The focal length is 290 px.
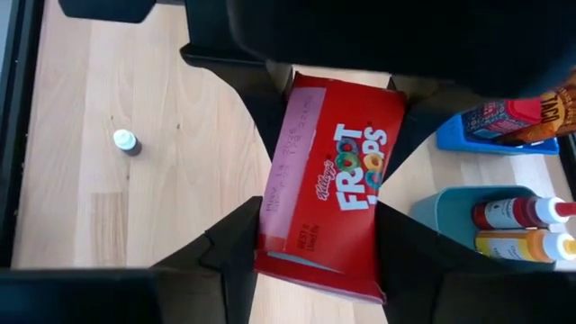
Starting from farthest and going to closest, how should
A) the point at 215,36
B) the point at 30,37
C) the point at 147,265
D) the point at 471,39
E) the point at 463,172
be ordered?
the point at 463,172
the point at 30,37
the point at 147,265
the point at 215,36
the point at 471,39

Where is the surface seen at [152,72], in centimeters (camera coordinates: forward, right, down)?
(34.1, -15.8, -10.3)

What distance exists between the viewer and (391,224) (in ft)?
0.27

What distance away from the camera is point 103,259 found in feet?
0.93

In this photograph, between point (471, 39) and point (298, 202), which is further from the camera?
point (298, 202)

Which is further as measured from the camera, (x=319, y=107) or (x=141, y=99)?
(x=141, y=99)

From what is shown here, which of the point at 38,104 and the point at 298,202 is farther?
the point at 38,104

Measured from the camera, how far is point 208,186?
32.4 cm

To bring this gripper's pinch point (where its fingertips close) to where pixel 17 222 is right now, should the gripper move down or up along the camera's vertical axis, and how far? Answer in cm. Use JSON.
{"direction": "down", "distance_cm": 4.1}

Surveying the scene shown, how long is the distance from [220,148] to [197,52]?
0.840ft

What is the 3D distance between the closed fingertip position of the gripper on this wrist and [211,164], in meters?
0.24

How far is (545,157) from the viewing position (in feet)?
1.48

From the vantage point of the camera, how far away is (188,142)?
1.086 ft

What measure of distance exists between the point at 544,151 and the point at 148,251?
49.1 cm

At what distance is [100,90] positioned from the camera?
1.059 ft

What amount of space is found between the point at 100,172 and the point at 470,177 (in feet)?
1.53

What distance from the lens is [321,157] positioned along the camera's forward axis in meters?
0.09

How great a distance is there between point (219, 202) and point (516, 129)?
15.04 inches

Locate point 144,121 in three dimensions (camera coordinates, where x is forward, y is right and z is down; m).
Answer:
(0.326, -0.159, -0.044)

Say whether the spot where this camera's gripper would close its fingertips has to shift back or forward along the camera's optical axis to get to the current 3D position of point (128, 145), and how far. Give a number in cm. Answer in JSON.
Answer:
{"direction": "forward", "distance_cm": 17.6}

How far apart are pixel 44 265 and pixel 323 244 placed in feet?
1.03

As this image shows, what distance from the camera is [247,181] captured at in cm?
33.5

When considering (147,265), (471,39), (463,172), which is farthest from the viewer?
(463,172)

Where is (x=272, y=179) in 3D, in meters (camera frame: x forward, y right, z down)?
(0.094, -0.005, 0.006)

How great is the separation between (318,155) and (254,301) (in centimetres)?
26.4

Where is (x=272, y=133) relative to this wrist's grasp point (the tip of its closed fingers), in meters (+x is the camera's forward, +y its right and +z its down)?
(0.011, -0.017, -0.029)

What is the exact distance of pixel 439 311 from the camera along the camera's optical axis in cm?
6.1
